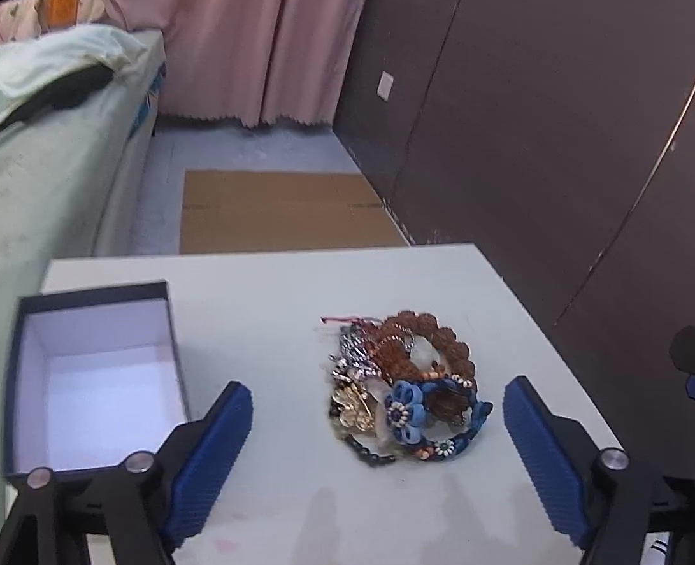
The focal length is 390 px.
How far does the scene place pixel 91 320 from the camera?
214mm

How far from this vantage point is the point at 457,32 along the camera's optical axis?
917mm

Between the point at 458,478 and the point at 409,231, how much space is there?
1.067 m

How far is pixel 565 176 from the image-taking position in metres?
0.674

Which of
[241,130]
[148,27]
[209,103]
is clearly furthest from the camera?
[241,130]

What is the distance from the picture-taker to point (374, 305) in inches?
13.36

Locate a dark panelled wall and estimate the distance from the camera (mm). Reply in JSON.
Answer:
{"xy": [602, 96], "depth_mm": 558}

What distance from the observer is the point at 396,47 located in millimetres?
1224

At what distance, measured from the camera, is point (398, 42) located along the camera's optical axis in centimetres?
120.4

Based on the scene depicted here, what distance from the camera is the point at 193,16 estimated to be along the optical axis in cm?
119.4

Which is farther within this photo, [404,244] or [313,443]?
[404,244]

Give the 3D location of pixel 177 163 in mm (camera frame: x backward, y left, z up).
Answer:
(-1331, 647, 442)

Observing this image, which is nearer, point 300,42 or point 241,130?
point 300,42

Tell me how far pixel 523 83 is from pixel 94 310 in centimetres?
90.0

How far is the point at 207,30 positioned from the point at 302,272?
55.15 inches

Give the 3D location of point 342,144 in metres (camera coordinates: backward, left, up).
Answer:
(-1.724, 0.030, 0.630)

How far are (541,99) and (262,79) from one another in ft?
3.791

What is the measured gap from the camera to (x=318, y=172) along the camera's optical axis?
4.861ft

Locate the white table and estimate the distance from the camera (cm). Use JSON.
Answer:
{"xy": [329, 542], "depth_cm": 18.6}
